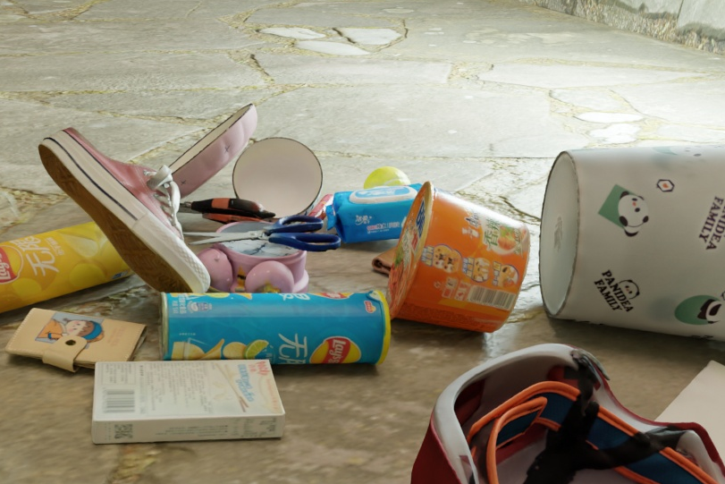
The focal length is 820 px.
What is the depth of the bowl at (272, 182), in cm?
106.9
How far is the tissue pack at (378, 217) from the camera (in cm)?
104.3
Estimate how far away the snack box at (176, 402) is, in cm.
69.9
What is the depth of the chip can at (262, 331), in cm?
76.9
